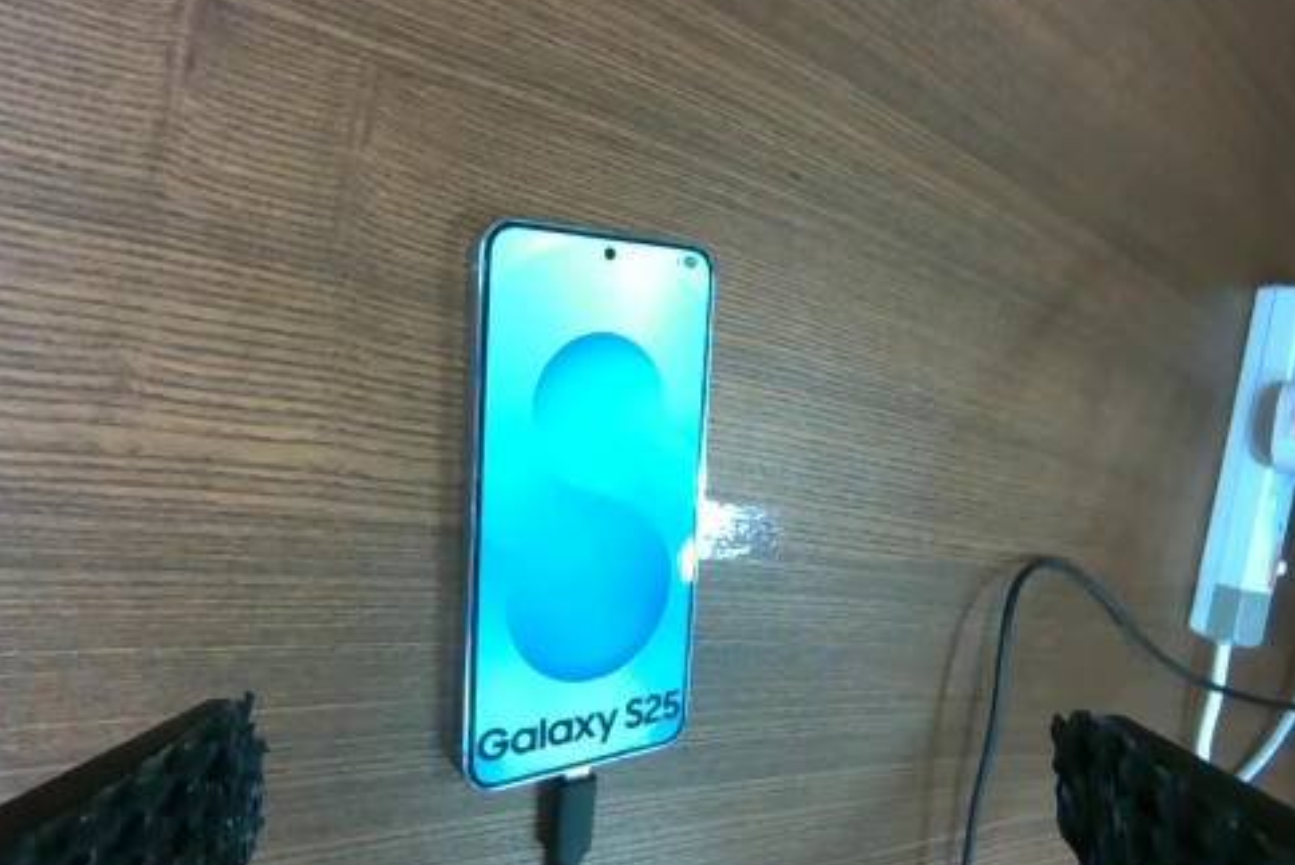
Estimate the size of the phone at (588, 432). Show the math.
Actual size: about 14.5 cm
Edge pixels: (573, 771), (597, 230)
Apparent size = sqrt((597 - 573)^2 + (771 - 230)^2) = 542 px
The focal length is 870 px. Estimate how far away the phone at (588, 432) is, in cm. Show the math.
Distance from the camera = focal length * actual size / apparent size = 870 * 14.5 / 542 = 23.3 cm
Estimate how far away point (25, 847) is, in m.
0.062
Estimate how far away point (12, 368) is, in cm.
16.1
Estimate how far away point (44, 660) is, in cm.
17.0
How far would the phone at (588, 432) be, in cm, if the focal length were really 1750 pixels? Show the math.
Distance from the camera = focal length * actual size / apparent size = 1750 * 14.5 / 542 = 46.8 cm
